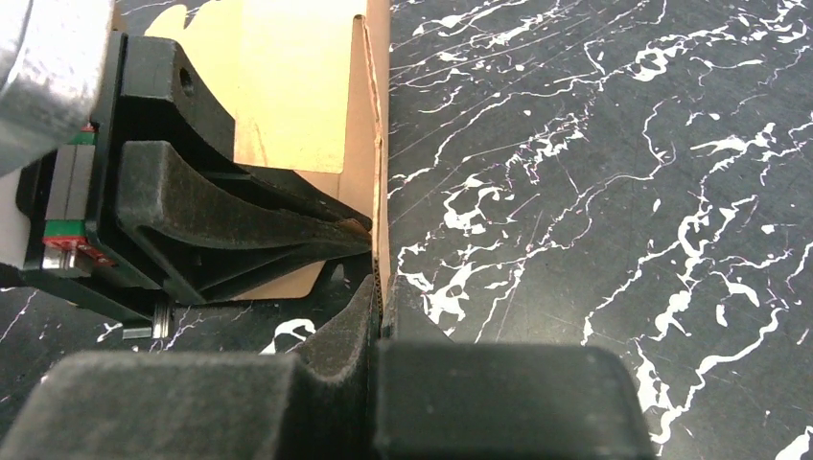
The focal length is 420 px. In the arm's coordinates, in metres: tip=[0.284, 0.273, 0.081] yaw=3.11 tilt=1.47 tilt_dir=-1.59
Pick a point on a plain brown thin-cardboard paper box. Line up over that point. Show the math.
Plain brown thin-cardboard paper box: at (289, 57)
Going straight down, the gripper lands at: (397, 346)
Error right in the image ≈ -0.027 m
Error up in the image ≈ 0.048 m
Image right, in the arm's axes = (cos(yaw), sin(yaw)) = (cos(3.11), sin(3.11)) = (-1.000, 0.032)
Image up, in the arm's axes = (-sin(yaw), cos(yaw)) = (-0.032, -1.000)
Move = error right × image right + error up × image up = -0.027 × (-1.000, 0.032) + 0.048 × (-0.032, -1.000) = (0.025, -0.049) m
New position = tip + move = (0.284, 0.273) + (0.025, -0.049) = (0.309, 0.224) m
Distance to move = √(0.025² + (-0.049)²) = 0.055 m
Lined up before moving (within 0.02 m)? 0.055 ≥ 0.02, so no
